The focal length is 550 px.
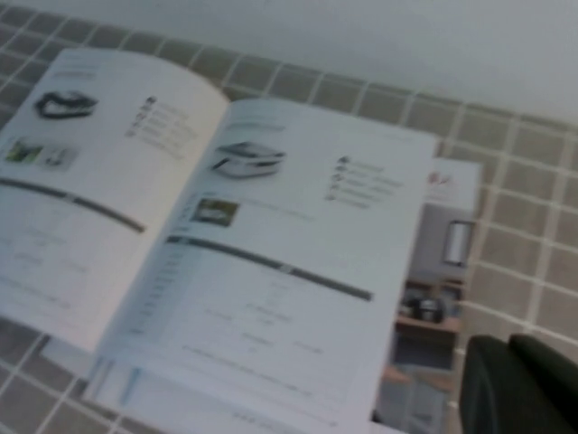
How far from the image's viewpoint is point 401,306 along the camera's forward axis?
1.350ft

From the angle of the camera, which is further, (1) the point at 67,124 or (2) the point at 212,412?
(1) the point at 67,124

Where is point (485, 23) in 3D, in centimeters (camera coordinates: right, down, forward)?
(16.3, -16.8, 45.4)

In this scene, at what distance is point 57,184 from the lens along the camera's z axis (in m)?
0.510

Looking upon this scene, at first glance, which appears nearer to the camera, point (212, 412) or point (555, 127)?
point (212, 412)

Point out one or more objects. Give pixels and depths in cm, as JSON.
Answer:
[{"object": "brochures", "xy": [433, 308], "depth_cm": 40.8}]

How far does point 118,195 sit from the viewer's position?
19.58 inches

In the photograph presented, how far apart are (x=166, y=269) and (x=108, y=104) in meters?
0.220

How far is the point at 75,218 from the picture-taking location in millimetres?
488

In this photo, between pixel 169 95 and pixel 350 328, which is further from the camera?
pixel 169 95

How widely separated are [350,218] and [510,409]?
1.186ft

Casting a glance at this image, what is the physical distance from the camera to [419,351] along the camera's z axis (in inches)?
15.40

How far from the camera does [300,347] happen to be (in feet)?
1.274

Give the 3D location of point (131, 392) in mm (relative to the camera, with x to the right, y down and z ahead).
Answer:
(-112, 118, 398)

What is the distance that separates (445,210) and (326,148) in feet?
0.386

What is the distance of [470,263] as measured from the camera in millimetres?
435

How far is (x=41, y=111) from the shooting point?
0.566 metres

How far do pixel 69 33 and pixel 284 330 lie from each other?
0.463m
